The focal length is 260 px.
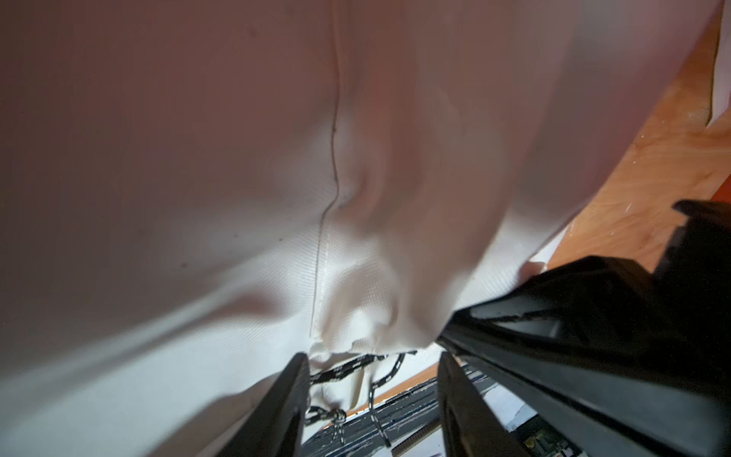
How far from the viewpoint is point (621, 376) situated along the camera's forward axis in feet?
0.237

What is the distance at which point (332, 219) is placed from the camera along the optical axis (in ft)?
0.377

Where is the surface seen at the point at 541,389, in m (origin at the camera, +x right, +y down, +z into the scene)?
(0.059, 0.055, 0.089)

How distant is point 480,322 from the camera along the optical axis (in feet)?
0.333

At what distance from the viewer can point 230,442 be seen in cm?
5.9

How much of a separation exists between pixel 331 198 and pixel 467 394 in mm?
80

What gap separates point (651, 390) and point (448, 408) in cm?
5.4

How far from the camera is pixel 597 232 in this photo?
295 millimetres

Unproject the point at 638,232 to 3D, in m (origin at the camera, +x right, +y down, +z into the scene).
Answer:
(0.372, 0.017, 0.356)

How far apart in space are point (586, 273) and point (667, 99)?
0.753 ft

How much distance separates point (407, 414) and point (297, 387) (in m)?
0.307

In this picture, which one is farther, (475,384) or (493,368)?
(475,384)

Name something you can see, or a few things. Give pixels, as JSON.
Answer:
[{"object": "bag", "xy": [198, 157]}]

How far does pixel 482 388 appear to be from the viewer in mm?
401

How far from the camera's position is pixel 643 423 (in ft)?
0.243

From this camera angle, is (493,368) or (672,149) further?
(672,149)

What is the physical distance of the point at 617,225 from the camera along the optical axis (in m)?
0.311

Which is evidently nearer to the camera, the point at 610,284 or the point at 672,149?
the point at 610,284
